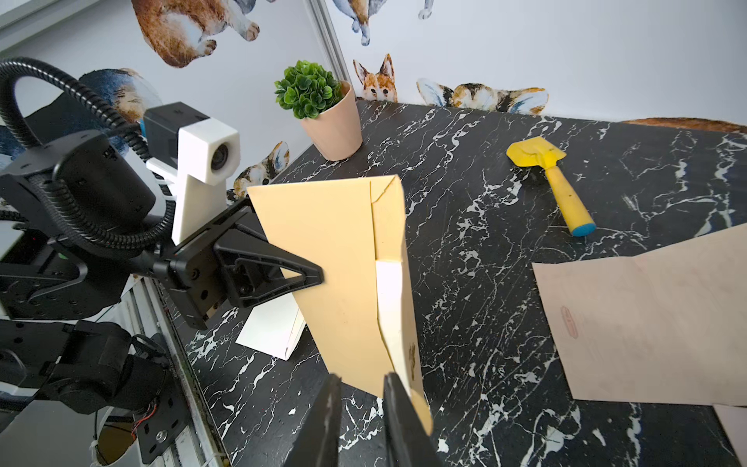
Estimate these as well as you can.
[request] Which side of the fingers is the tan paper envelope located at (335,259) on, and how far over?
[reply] Left by 1.9 centimetres
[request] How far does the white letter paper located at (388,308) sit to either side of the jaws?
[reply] Right by 1.6 centimetres
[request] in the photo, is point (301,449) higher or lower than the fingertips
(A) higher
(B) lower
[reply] (B) lower
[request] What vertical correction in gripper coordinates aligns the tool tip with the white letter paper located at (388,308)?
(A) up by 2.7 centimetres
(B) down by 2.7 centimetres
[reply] (B) down by 2.7 centimetres
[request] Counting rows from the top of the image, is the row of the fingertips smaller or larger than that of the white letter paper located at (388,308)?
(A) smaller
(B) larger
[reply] (B) larger
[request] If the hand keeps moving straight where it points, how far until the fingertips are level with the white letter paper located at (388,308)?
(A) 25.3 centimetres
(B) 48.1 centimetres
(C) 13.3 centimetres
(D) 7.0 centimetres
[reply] (D) 7.0 centimetres
